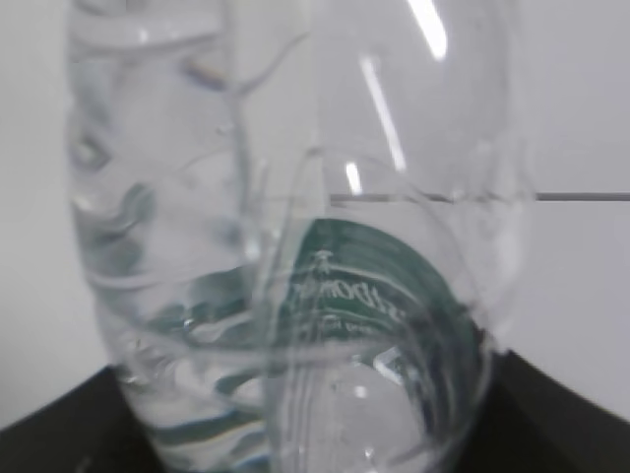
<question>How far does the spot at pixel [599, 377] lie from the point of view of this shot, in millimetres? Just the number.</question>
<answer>262</answer>
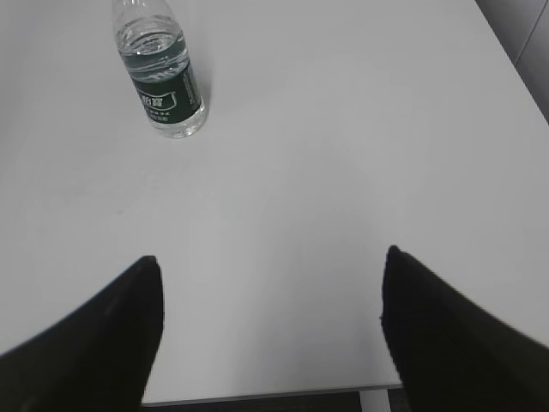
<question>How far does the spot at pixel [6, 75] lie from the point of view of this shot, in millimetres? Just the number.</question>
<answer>517</answer>
